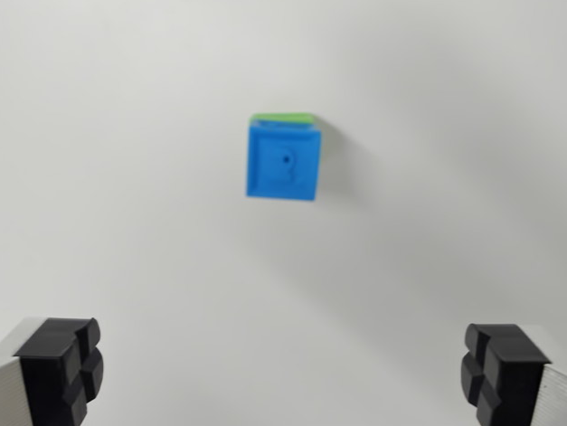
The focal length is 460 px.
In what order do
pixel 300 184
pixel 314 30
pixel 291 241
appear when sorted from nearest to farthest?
pixel 300 184, pixel 314 30, pixel 291 241

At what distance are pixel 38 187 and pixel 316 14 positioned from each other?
12.29 inches

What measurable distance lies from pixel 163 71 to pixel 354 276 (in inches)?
10.82

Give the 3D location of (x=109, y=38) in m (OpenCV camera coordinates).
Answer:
(-0.155, -0.156, 0.416)

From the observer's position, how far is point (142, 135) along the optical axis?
17.34 inches

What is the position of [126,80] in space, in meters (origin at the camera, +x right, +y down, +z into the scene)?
(-0.145, -0.121, 0.426)

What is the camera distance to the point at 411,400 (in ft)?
1.712

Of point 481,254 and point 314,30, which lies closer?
point 314,30

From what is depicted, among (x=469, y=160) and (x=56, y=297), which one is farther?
(x=56, y=297)

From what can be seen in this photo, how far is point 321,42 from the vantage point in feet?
1.356

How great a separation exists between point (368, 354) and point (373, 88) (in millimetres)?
284

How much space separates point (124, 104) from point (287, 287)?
0.791 feet

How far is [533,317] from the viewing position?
1.604 feet

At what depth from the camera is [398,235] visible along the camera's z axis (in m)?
0.465

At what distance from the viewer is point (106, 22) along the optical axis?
1.353ft

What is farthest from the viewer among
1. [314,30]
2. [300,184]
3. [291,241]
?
[291,241]

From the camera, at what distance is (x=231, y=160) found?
1.463ft

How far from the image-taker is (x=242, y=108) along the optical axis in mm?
432

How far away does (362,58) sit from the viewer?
1.366 feet

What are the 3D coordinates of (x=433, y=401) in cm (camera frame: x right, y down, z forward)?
(17.1, 21.4, 52.1)

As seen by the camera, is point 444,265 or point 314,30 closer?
point 314,30

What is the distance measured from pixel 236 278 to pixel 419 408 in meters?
0.260

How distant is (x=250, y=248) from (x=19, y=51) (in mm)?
278
